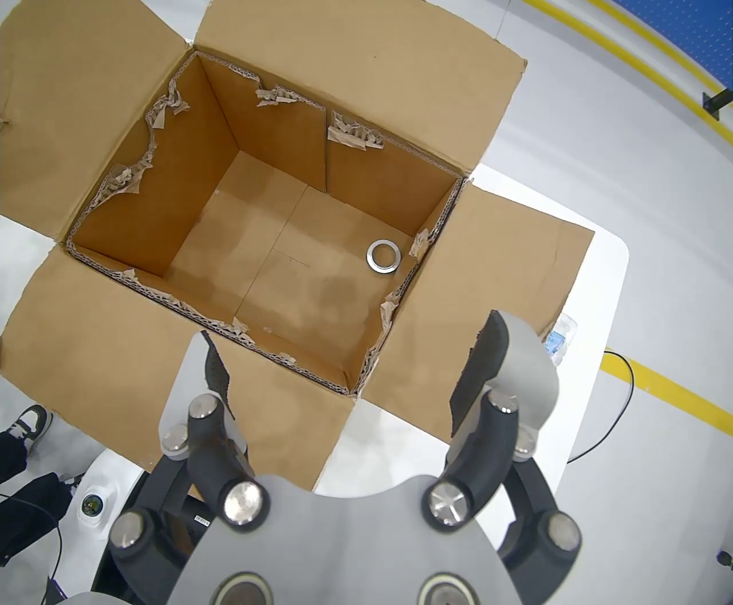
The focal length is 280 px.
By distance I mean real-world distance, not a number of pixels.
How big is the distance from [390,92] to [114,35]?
0.263 metres

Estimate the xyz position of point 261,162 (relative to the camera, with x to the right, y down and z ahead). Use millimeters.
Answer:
(-154, -210, 412)

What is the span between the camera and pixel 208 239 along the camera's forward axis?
394 millimetres

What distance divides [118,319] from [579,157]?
171.7 cm

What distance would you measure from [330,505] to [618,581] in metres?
1.779

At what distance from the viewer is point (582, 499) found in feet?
3.318

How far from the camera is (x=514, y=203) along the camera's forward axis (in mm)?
259

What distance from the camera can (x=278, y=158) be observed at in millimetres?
385

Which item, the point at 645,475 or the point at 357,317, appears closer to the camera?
the point at 357,317

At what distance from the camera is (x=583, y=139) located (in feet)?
4.073

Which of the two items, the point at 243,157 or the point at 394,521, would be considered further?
the point at 243,157

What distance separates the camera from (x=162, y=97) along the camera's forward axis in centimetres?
25.5

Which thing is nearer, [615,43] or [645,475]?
[645,475]

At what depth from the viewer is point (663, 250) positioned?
121.9 cm

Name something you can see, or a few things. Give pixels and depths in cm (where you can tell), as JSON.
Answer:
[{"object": "bottle", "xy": [558, 338], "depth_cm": 37.8}, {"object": "ring", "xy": [383, 254]}, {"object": "box", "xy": [372, 189], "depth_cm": 34.8}]

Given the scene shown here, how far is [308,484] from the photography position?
0.737 ft

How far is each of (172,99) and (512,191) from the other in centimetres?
48.2

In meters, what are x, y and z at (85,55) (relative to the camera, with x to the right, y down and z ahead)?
(-0.248, -0.221, 0.211)
